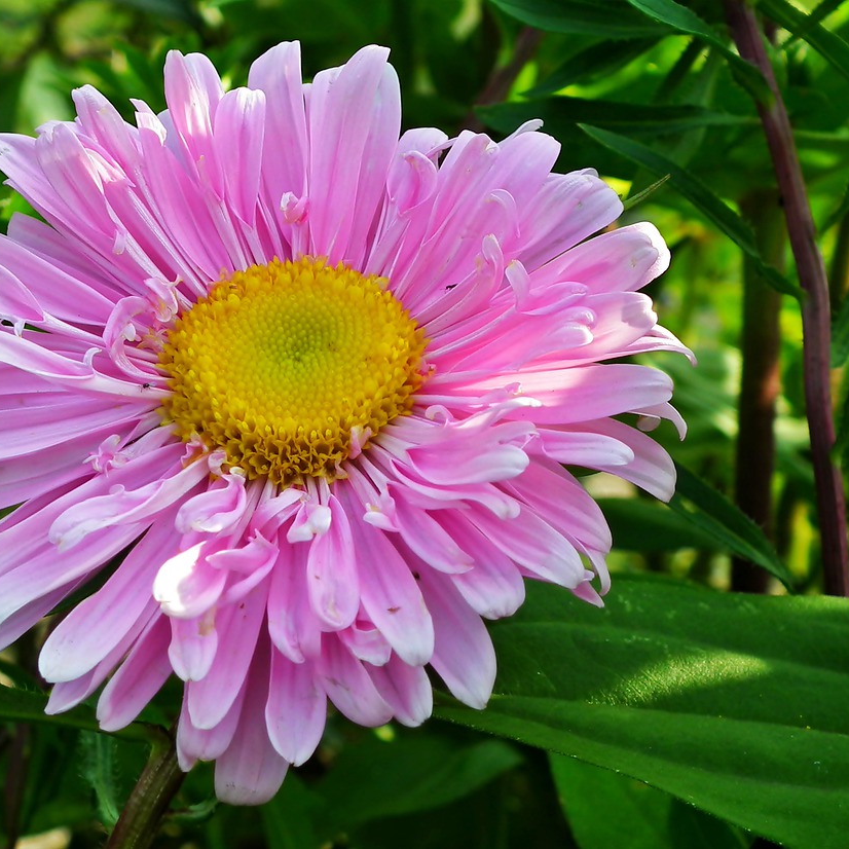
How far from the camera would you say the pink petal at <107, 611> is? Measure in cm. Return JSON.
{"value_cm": 16.3}
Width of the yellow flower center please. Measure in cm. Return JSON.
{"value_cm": 2.9}
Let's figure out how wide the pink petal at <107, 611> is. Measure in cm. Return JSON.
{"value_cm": 0.5}
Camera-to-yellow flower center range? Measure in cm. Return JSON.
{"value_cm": 19.0}
